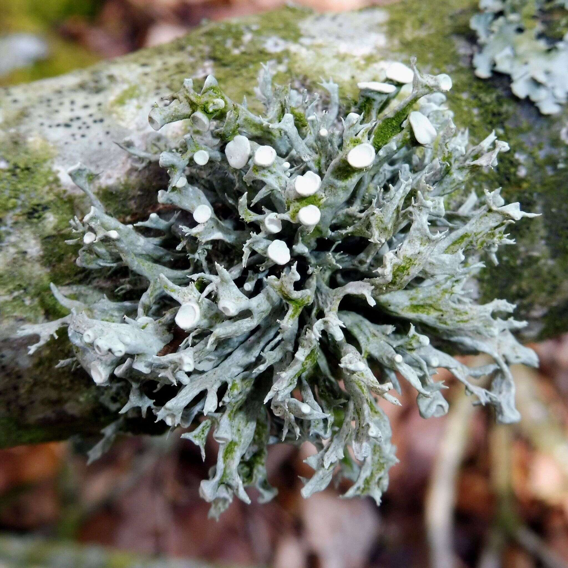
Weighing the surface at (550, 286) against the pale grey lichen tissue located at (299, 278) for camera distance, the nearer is the pale grey lichen tissue located at (299, 278).
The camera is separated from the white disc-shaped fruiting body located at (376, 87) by 8.6 cm.
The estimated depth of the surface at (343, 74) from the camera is 10.3 cm.
